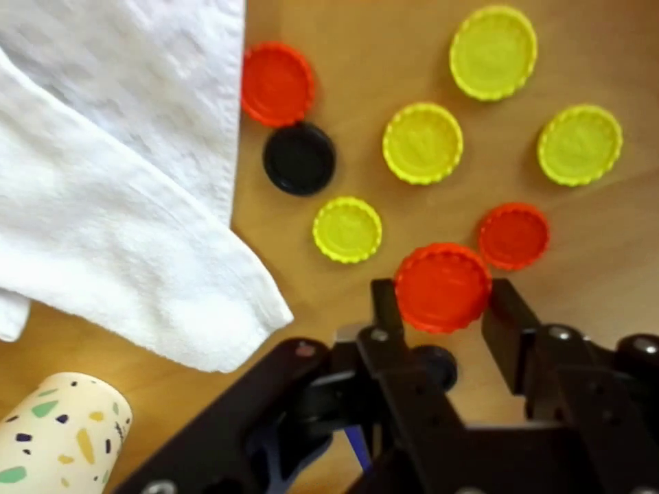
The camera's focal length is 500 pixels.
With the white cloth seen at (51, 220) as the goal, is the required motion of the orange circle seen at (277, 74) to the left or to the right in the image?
Left

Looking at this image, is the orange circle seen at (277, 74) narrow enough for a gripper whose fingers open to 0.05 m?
Yes

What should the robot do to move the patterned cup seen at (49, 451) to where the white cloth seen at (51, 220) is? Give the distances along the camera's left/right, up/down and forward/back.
0.018 m to the right, then 0.119 m up, then 0.028 m back

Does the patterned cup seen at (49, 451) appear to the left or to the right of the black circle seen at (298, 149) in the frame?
Left

